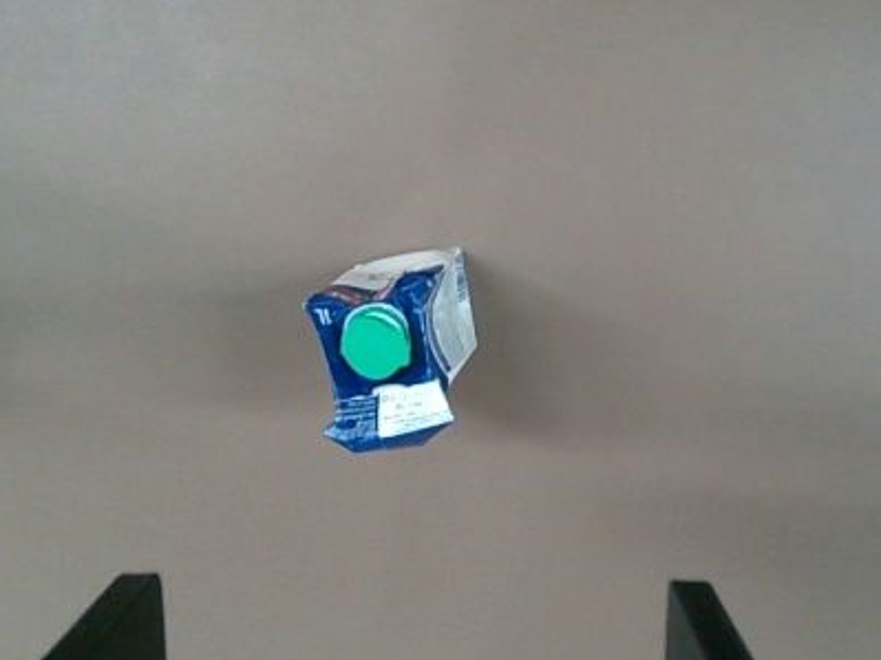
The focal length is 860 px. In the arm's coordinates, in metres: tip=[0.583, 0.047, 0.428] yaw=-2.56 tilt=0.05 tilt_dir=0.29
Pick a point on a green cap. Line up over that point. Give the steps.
Green cap: pixel (374, 347)
Spot straight below the gripper: (490, 315)
Gap right in the picture: about -0.051 m
Gap up in the picture: about 0.008 m, ignoring height (the point only appears below the landing spot because of the viewpoint)
Picture right, in the arm's axes = (cos(yaw), sin(yaw)) = (cos(-2.56), sin(-2.56)) = (-0.836, -0.549)
Picture up, in the arm's axes = (-sin(yaw), cos(yaw)) = (0.549, -0.836)
Move = gap right * picture right + gap up * picture up = -0.051 * (-0.836, -0.549) + 0.008 * (0.549, -0.836) = (0.047, 0.021) m
Goal = tip + move = (0.583, 0.047) + (0.047, 0.021) = (0.630, 0.068) m
Length of the move = sqrt(0.047^2 + 0.021^2) = 0.051 m
Lined up to begin with (within 0.02 m)? 0.051 >= 0.02, so no
